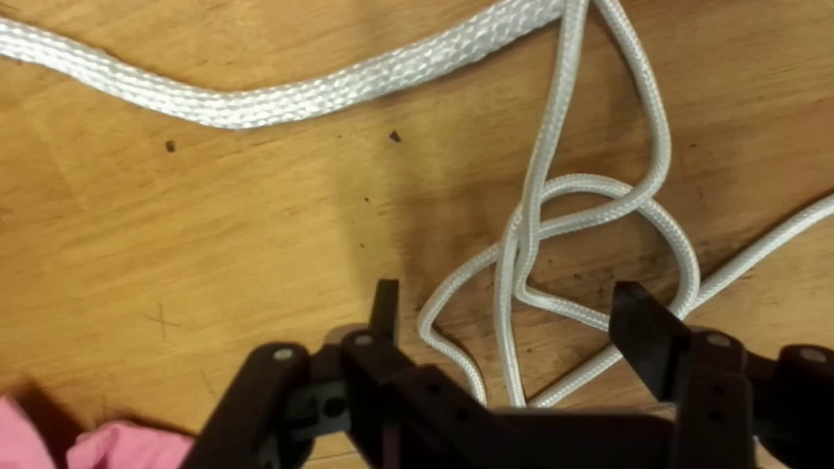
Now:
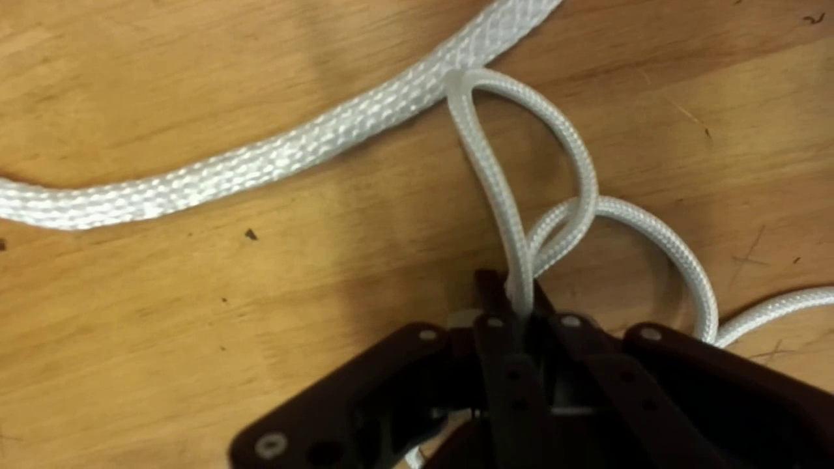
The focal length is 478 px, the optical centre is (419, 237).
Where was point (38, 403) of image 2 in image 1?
[195, 293]
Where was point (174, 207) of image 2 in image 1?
[332, 107]
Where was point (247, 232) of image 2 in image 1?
[392, 134]
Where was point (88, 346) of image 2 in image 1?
[242, 242]
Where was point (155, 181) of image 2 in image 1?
[317, 81]
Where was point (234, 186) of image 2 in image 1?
[389, 85]
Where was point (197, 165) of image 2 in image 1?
[356, 66]
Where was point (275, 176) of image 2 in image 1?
[428, 74]
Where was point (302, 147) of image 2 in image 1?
[456, 45]
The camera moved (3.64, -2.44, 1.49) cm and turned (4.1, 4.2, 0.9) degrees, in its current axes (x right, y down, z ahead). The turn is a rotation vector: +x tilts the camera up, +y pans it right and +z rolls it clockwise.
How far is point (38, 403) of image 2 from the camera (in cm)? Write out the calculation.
Match in image 1: (195, 293)
Lens distortion: small
With the camera's turn undone = (195, 293) rotated by (-4.1, -4.2, -0.9) degrees = (149, 335)
Parallax in x = 149 − 38 = 111 px
Pixels from centre = 149 − 419 = -270 px
Depth = (focal length × move right − pixels from centre × move ahead) / parallax = (478 × 3.64 − (-270) × 1.49) / 111 = (1739.92 − (-402.3)) / 111 = 2142.22 / 111 = 19.3 cm
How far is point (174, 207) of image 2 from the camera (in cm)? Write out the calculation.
Match in image 1: (332, 107)
Lens distortion: small
With the camera's turn undone = (332, 107) rotated by (-4.1, -4.2, -0.9) degrees = (295, 143)
Parallax in x = 295 − 174 = 121 px
Pixels from centre = 295 − 419 = -124 px
Depth = (focal length × move right − pixels from centre × move ahead) / parallax = (478 × 3.64 − (-124) × 1.49) / 121 = (1739.92 − (-184.76)) / 121 = 1924.68 / 121 = 15.9 cm
